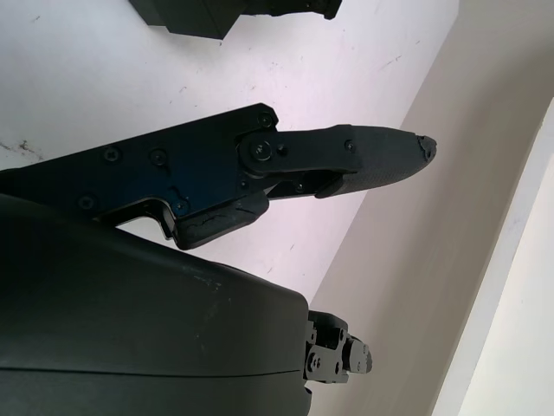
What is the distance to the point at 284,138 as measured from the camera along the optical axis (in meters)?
0.086

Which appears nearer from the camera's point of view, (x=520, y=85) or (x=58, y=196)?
(x=58, y=196)

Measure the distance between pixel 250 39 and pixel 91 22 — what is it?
0.131 meters

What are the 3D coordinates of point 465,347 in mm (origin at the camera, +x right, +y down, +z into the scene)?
(274, 209, 510)

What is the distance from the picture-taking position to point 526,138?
57.1cm

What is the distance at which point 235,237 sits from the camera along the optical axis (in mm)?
343

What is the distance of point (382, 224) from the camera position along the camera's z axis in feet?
1.817

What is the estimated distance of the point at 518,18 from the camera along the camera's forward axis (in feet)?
2.000

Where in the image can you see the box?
(195, 13)

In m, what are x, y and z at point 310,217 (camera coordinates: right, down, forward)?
(0.034, 0.012, 0.447)

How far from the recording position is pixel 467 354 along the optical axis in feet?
1.665

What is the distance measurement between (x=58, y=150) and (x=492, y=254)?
583mm

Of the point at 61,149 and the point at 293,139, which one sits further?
the point at 61,149

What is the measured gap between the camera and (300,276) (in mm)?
471

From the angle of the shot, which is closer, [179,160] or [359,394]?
[179,160]

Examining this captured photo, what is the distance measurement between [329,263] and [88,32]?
0.429 metres

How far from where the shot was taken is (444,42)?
613 mm

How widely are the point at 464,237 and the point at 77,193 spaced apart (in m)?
0.584
